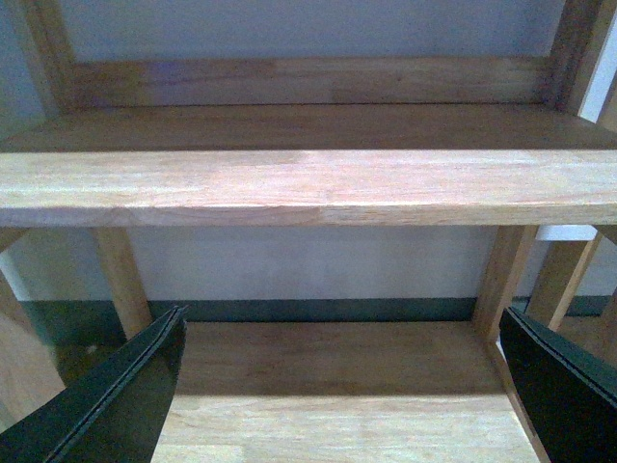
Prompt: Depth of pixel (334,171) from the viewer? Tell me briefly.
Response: Pixel (334,171) has a depth from the camera of 31.8 cm.

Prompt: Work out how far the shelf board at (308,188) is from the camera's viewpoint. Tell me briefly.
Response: The shelf board at (308,188) sits 28.9 cm from the camera.

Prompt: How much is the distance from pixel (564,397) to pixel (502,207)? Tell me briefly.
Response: A string stretched from pixel (564,397) to pixel (502,207) would measure 21.4 cm.

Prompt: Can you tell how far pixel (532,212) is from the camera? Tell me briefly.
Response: The distance between the lens and pixel (532,212) is 26.8 cm.

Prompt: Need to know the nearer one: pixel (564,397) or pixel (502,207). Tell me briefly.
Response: Between pixel (564,397) and pixel (502,207), the one closer to the camera is pixel (564,397).

